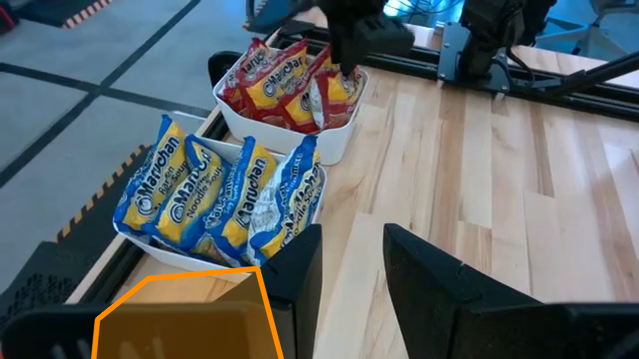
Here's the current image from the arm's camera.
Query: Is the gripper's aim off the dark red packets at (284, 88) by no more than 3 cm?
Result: No
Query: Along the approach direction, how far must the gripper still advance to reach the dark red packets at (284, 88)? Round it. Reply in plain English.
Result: The forward distance from the fingertips along the gripper's pointing direction to the dark red packets at (284, 88) is 38 cm.
